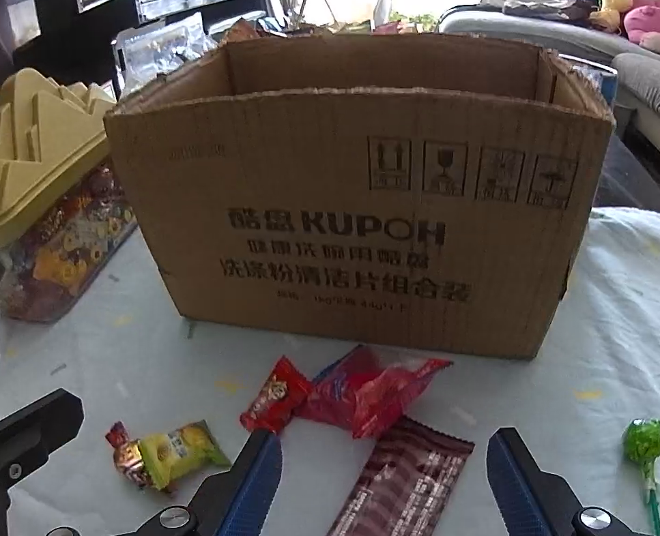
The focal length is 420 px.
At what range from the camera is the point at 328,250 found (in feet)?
0.66

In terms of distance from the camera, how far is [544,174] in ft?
0.47

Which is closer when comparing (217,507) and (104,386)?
(217,507)

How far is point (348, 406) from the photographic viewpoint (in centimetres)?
18.4

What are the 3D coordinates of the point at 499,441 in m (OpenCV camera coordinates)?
(0.043, 0.044, 0.095)

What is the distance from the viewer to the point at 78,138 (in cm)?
30.8

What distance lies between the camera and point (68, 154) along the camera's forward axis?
29.4 cm

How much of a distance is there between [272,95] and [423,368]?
0.14 metres

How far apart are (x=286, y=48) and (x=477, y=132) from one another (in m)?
0.19

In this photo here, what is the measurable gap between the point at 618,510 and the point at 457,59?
0.933ft

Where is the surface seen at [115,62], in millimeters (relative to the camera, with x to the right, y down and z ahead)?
(-871, -838, 1384)

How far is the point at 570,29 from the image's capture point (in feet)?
4.61

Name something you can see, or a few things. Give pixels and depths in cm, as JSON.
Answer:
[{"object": "green lollipop", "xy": [643, 441], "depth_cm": 14.9}, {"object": "green-yellow candy", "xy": [177, 451], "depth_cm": 18.0}, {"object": "open cardboard box", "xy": [357, 220], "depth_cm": 18.5}, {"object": "yellow stepped lid", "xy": [37, 206], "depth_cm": 25.9}, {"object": "dark maroon bar", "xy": [388, 523], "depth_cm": 15.5}]

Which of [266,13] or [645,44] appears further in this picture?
[266,13]

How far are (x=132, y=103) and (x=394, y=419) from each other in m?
0.21

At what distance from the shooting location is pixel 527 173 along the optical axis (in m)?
0.15

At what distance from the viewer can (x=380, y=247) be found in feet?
0.63
